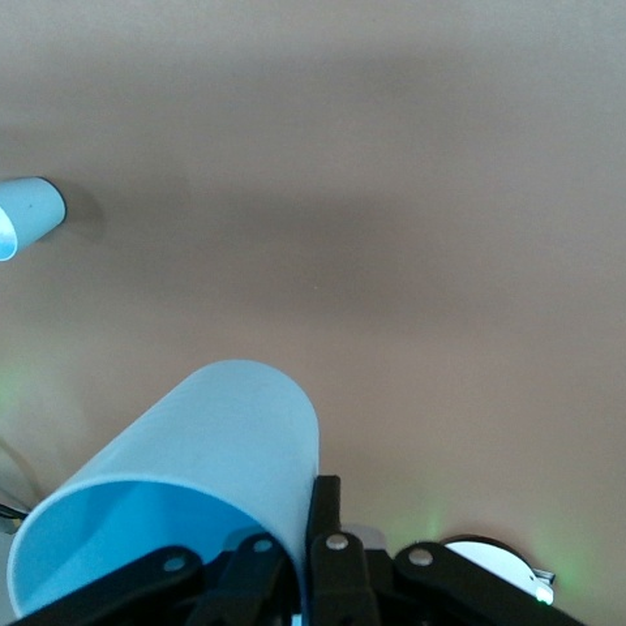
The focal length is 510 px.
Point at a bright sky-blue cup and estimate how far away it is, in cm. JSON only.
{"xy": [5, 215], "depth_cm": 48.1}
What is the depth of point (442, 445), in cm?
60.2
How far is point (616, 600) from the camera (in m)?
0.657
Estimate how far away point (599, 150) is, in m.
0.393
